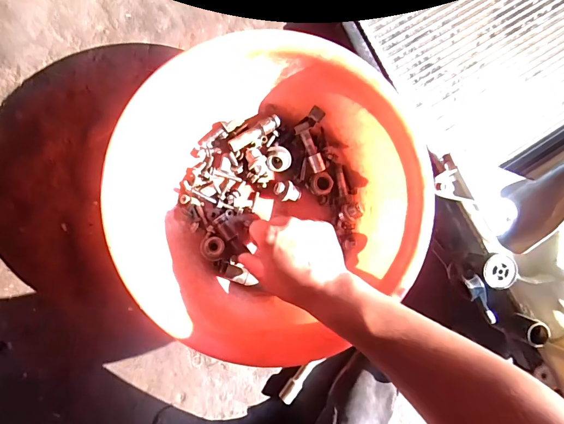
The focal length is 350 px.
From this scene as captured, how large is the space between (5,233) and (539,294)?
725mm

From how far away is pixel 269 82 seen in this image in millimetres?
451

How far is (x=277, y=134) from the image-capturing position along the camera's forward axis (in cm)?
49.4

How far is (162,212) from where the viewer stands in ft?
1.483

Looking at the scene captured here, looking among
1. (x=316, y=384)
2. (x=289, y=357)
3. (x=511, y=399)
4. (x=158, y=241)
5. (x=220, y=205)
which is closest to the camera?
(x=511, y=399)

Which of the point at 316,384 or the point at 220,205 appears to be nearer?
the point at 220,205

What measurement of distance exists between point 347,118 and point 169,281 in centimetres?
31.2

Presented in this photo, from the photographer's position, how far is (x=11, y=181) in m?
0.447

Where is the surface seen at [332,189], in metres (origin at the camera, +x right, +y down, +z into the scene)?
(0.075, -0.033, 0.516)

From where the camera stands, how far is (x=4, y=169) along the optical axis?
1.459 feet

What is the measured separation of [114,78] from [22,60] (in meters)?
0.110

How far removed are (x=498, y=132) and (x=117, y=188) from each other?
1.689 feet

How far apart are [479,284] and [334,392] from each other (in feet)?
0.822

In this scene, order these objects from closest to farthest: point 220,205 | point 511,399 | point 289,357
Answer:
point 511,399
point 289,357
point 220,205

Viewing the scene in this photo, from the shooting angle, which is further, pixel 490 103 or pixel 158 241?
pixel 490 103

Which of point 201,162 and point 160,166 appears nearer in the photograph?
point 160,166

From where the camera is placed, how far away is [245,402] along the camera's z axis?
19.87 inches

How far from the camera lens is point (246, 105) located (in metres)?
0.481

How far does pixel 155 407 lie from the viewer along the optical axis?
0.480 metres

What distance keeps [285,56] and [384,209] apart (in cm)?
23.9

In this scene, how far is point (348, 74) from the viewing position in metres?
0.409

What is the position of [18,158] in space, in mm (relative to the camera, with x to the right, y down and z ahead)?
(-337, -68, 446)

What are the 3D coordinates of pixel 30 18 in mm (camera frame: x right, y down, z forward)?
(-317, -244, 440)
